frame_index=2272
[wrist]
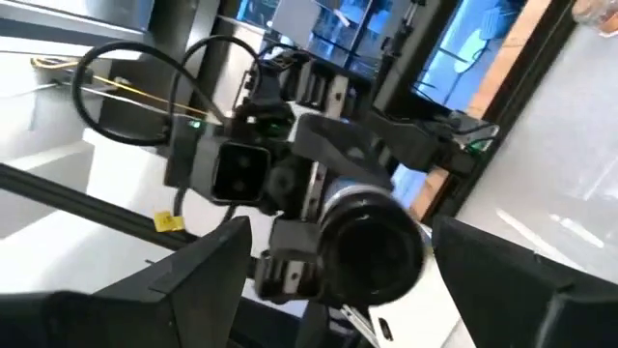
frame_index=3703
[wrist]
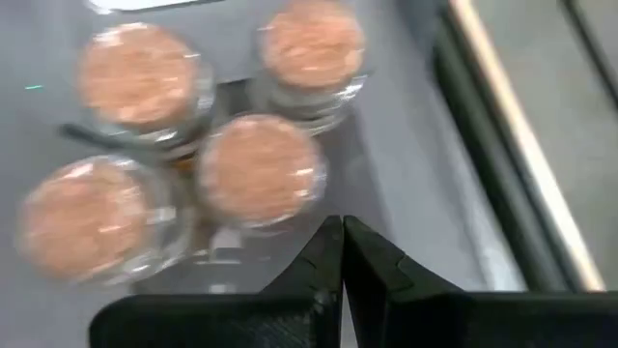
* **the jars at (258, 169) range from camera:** 8.8 centimeters.
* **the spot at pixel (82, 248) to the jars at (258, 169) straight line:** 4.9 centimeters.
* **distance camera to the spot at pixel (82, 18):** 15.3 centimeters.
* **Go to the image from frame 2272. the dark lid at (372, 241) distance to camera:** 12.7 centimeters.
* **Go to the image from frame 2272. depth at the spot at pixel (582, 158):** 39.6 centimeters.
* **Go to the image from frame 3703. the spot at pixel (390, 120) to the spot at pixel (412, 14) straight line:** 5.8 centimeters.
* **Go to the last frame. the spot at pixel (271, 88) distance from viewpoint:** 10.1 centimeters.
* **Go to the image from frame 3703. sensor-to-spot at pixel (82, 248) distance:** 8.0 centimeters.
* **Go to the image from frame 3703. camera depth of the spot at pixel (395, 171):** 16.1 centimeters.
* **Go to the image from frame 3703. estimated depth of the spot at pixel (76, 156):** 14.3 centimeters.
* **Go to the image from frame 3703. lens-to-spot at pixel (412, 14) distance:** 16.6 centimeters.
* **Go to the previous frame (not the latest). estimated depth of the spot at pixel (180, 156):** 25.5 centimeters.
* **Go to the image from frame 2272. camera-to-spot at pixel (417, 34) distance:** 87.2 centimeters.
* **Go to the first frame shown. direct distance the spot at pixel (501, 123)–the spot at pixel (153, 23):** 336.3 centimeters.
